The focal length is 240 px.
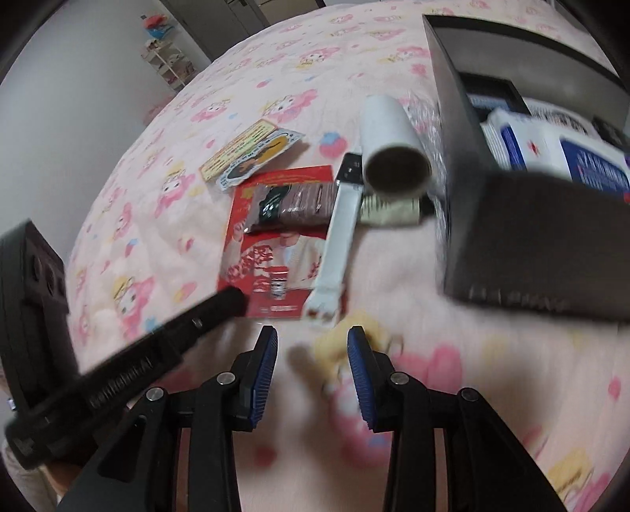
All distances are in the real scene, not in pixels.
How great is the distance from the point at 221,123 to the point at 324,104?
0.629 feet

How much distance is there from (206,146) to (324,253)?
285 mm

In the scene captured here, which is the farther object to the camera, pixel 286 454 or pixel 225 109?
pixel 225 109

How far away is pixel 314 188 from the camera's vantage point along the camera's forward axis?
170 mm

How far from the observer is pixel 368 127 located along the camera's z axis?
0.14 metres

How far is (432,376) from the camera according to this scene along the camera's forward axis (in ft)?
0.36

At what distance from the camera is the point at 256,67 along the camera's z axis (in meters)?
0.43

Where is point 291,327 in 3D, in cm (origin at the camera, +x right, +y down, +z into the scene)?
(-1.2, 3.7, 15.0)

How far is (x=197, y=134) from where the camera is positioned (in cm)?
34.6

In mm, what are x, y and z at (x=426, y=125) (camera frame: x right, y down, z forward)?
(103, -130, 172)

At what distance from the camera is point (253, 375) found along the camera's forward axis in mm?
82

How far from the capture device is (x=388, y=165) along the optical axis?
0.437ft

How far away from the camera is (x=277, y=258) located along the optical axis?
167 mm

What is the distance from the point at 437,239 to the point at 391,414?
11.5 cm

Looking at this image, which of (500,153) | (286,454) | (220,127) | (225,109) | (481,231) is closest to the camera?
(481,231)

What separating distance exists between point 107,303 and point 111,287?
0.083 ft

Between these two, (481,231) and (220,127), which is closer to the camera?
(481,231)

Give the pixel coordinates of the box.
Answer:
(543,244)
